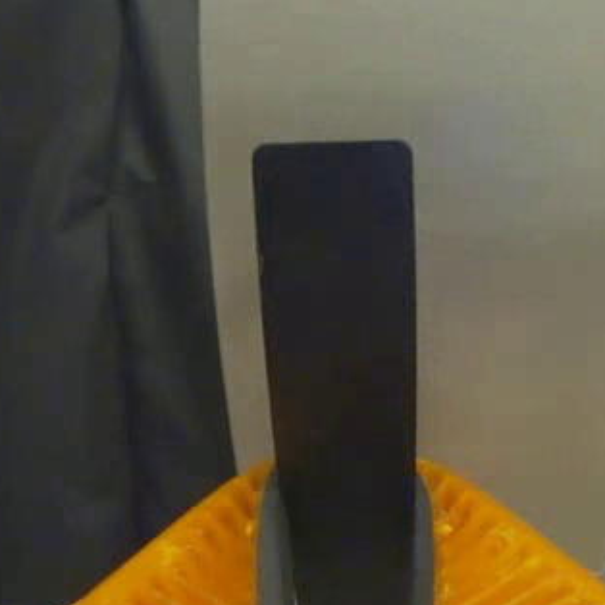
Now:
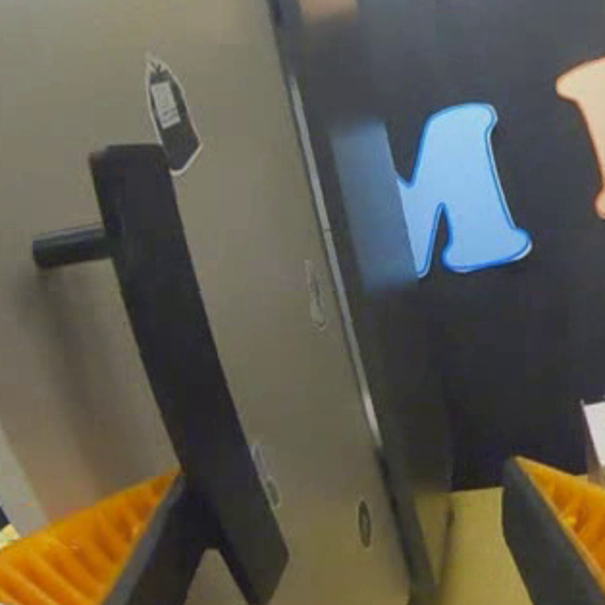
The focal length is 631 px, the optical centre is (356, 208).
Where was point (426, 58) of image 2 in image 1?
out of view
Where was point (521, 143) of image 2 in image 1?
out of view
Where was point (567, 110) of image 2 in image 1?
out of view
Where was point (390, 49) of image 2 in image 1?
out of view
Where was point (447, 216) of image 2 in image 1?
out of view
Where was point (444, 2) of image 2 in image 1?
out of view
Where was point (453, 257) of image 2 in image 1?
out of view
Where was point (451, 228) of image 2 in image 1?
out of view
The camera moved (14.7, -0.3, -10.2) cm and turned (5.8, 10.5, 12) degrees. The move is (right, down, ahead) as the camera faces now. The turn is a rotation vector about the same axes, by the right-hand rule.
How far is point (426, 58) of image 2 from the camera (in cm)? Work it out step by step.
Match in image 1: out of view, so can't triangulate
Depth by eye ~ 107.1 cm
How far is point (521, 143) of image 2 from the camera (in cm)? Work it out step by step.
Match in image 1: out of view, so can't triangulate
Depth by eye ~ 102.3 cm
